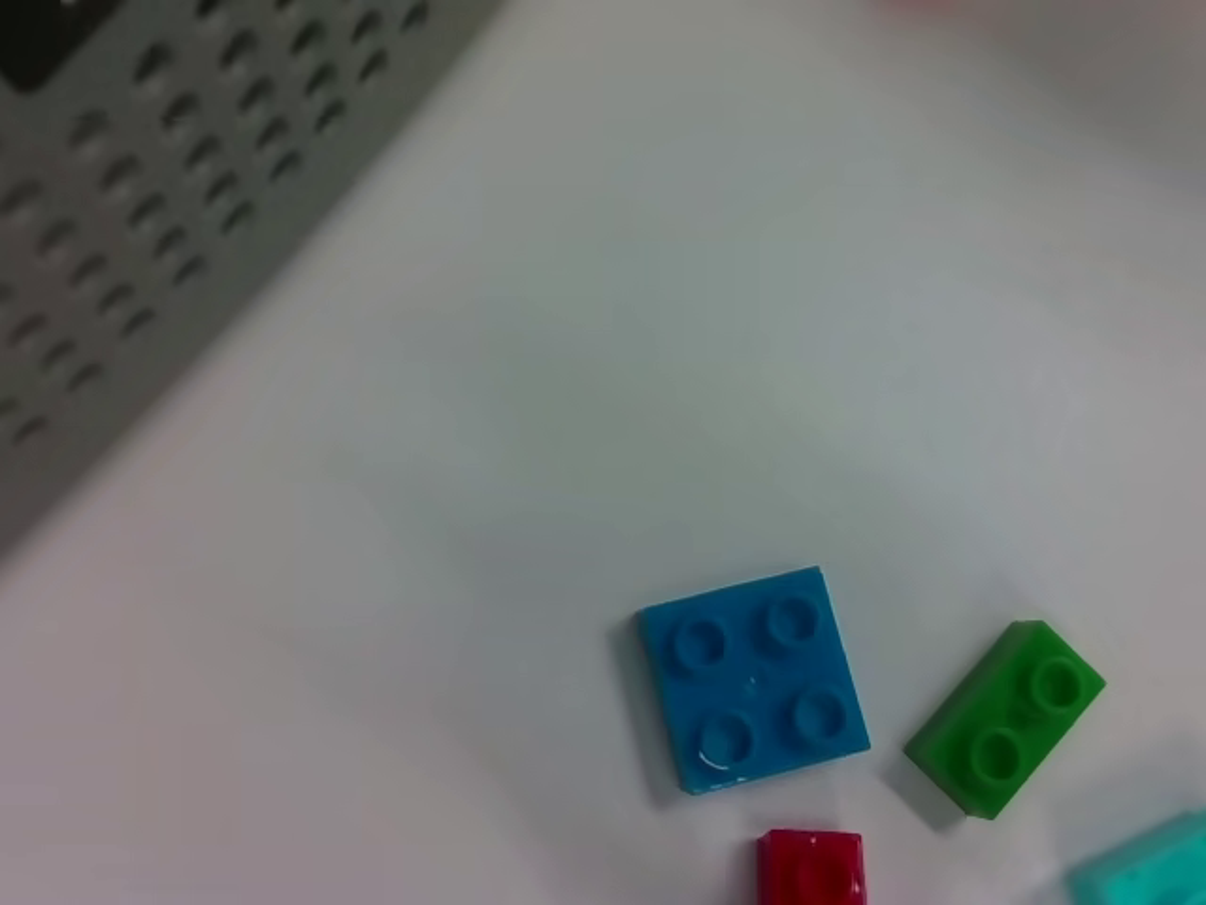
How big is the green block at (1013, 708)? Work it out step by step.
Real size ≈ 3.2 cm
Edge pixels: (945, 789), (1067, 645)
Apparent size = sqrt((1067 - 945)^2 + (789 - 645)^2) = 189 px
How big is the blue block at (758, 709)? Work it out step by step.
Real size ≈ 3.1 cm
Edge pixels: (725, 587), (777, 776)
Apparent size = sqrt((777 - 725)^2 + (776 - 587)^2) = 196 px
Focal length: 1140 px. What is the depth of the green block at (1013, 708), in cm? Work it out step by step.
Distance = focal length * real size / apparent size = 1140 * 3.2 / 189 = 19.3 cm
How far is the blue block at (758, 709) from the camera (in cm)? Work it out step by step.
Distance = focal length * real size / apparent size = 1140 * 3.1 / 196 = 18.0 cm
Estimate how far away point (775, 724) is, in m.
0.189
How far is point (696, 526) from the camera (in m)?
0.200
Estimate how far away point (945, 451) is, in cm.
20.6
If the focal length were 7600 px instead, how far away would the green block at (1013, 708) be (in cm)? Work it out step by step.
Distance = focal length * real size / apparent size = 7600 * 3.2 / 189 = 128.7 cm
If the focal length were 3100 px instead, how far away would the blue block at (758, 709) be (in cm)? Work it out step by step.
Distance = focal length * real size / apparent size = 3100 * 3.1 / 196 = 49.0 cm
